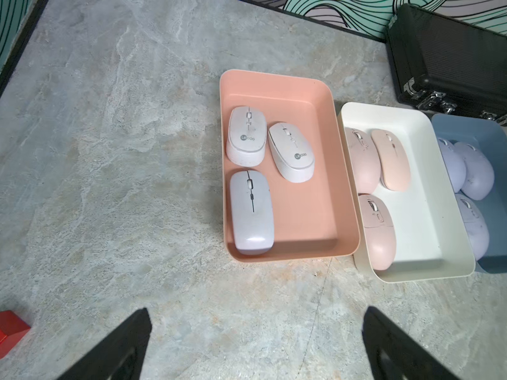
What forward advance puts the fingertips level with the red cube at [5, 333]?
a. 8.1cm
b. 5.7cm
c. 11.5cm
b.
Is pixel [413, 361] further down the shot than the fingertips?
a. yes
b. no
a.
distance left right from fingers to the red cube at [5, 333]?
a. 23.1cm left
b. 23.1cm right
a.
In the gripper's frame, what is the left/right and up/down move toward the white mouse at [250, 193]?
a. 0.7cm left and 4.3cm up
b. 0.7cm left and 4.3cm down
b.
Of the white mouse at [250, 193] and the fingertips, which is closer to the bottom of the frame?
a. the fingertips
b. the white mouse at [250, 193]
a.
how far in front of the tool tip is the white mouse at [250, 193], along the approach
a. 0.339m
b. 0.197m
b.
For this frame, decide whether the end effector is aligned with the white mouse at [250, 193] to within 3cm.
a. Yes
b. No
b.
